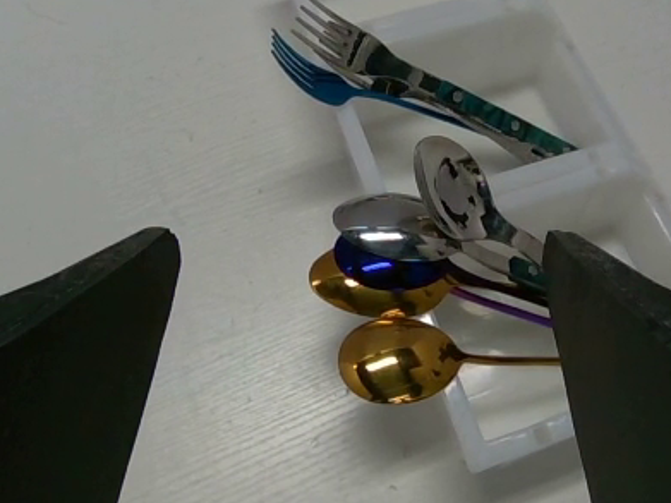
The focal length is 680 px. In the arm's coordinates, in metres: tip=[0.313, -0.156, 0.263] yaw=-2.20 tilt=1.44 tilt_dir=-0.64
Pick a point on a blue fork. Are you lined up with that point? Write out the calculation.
Blue fork: at (328, 86)
Where the gripper would land if lowered vertically: (348, 446)
Error right in the image ≈ -0.016 m
Error up in the image ≈ 0.168 m
Image right, in the arm's axes = (cos(yaw), sin(yaw)) = (cos(-2.20), sin(-2.20)) = (-0.589, -0.808)
Image up, in the arm's axes = (-sin(yaw), cos(yaw)) = (0.808, -0.589)
Move = error right × image right + error up × image up = -0.016 × (-0.589, -0.808) + 0.168 × (0.808, -0.589) = (0.145, -0.086) m
New position = tip + move = (0.313, -0.156) + (0.145, -0.086) = (0.458, -0.242) m
Length of the move = √(0.145² + (-0.086)²) = 0.169 m
Lined up (within 0.02 m)? 0.169 ≥ 0.02, so no
